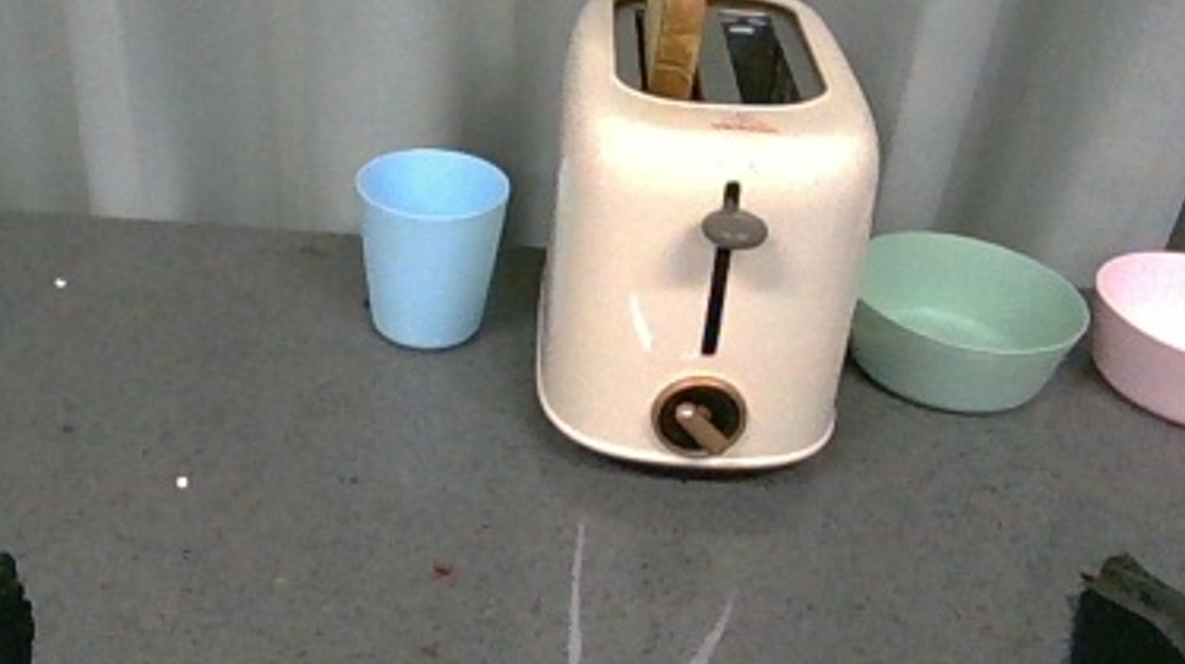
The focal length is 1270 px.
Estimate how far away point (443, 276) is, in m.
0.63
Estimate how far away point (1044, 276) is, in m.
0.67
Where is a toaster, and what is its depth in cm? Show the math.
Pixel: (709, 210)
Edges: (553, 212), (864, 245)
Span in the image = √((864 - 553)² + (245 - 212)²) = 313 px
True span ≈ 12.7 cm
Distance from the camera = focal length · true span / span in the image = 1270 · 12.7 / 313 = 51.5 cm
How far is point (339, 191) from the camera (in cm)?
74.8
